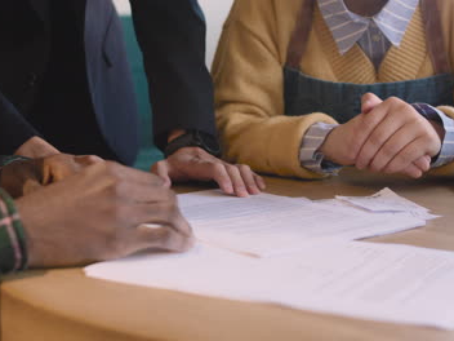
Measure the straight-line distance from the white paper document at x=281, y=222 to the wristwatch at x=194, y=142. Give it in centimeters. Spell it out.
Answer: thirty-three centimetres
What's nearer the camera in this picture, the white paper document at x=281, y=222 or the wristwatch at x=194, y=142?
Answer: the white paper document
